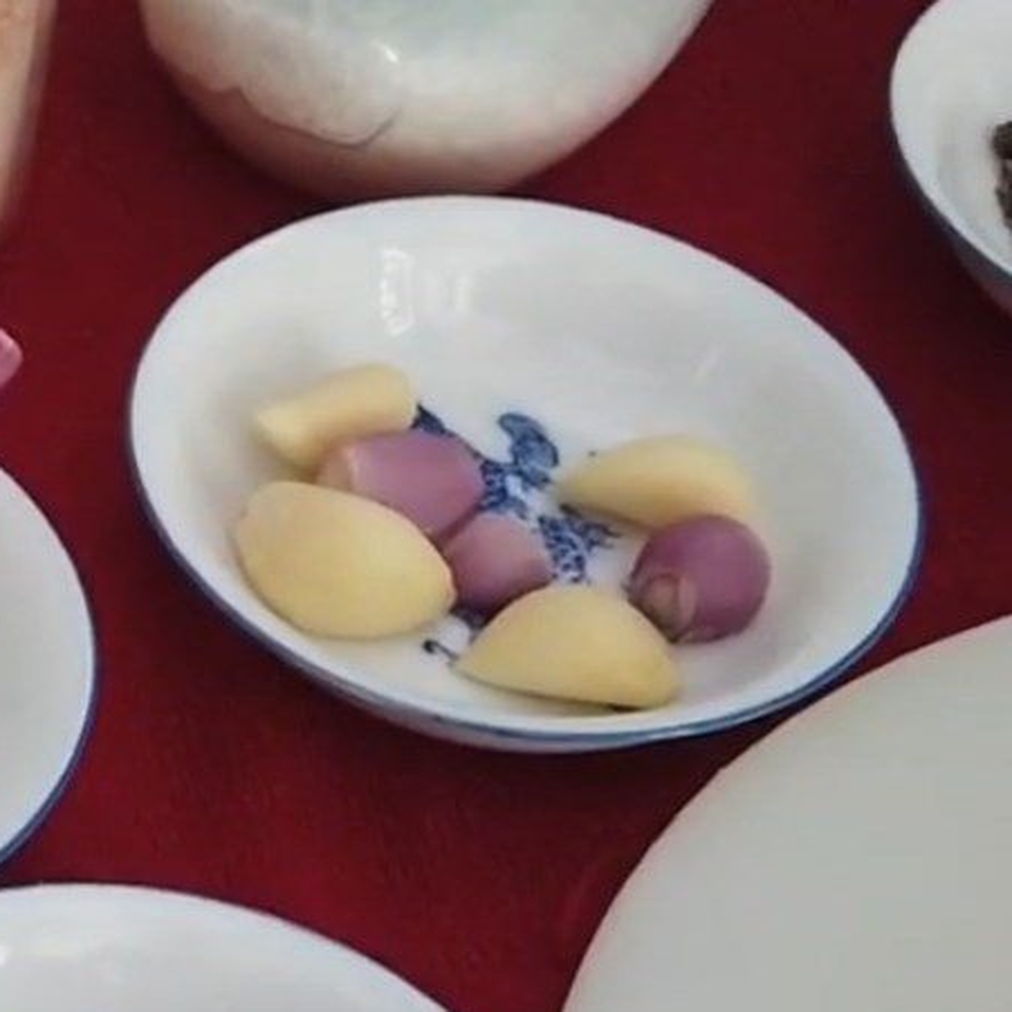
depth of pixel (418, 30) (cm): 60.5
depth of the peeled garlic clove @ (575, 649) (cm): 55.6
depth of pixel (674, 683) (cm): 56.6
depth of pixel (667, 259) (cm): 63.5
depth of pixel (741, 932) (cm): 54.5
